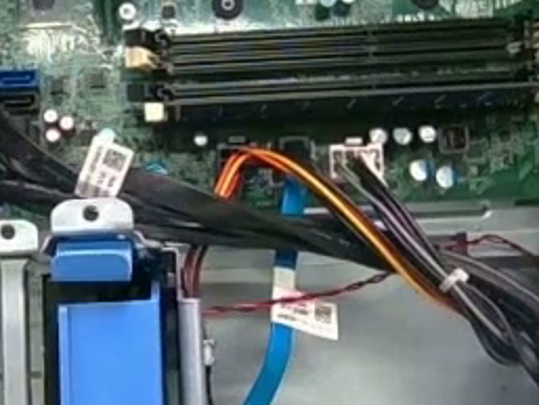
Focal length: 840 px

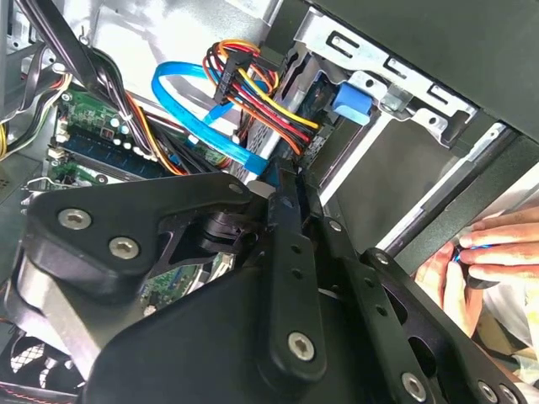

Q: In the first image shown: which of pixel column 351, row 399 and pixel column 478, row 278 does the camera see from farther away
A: Pixel column 351, row 399 is the more distant one.
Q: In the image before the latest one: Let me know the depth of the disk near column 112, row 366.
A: I'd say 0.170m.
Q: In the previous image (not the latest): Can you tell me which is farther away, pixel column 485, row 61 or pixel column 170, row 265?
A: Pixel column 485, row 61, it's more distant.
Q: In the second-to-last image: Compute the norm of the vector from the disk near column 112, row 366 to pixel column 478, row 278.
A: Somewhere around 0.141m.
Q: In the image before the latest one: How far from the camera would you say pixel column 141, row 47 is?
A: Pixel column 141, row 47 sits about 0.303m away.
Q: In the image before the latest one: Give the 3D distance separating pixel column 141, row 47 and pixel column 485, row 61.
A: I get 0.128m.
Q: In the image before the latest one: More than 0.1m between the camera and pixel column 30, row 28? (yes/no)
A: Yes.
